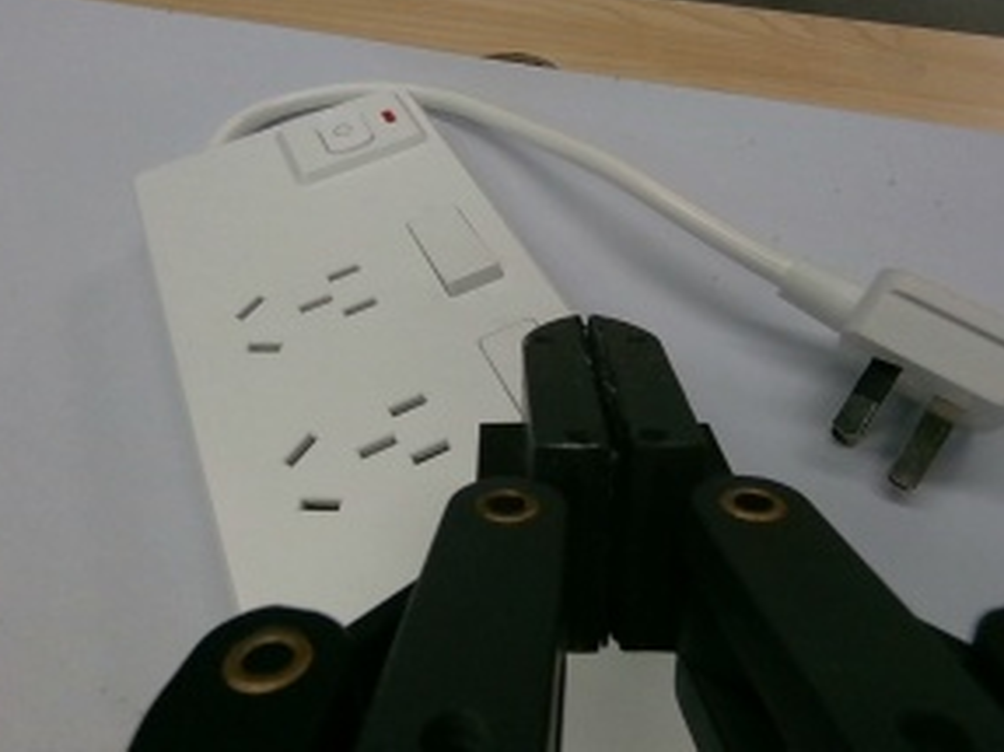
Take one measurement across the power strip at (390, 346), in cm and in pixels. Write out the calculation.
True span ≈ 8.5 cm
Edges: (188, 397), (565, 303)
Span in the image = √((565 − 188)² + (397 − 303)²) = 389 px
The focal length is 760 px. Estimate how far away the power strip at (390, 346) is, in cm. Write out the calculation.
Distance = focal length × true span / span in the image = 760 × 8.5 / 389 = 16.6 cm
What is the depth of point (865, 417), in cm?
16.0
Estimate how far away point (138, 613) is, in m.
0.16
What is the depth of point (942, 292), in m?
0.15
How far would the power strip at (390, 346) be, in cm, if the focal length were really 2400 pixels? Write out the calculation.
Distance = focal length × true span / span in the image = 2400 × 8.5 / 389 = 52.4 cm
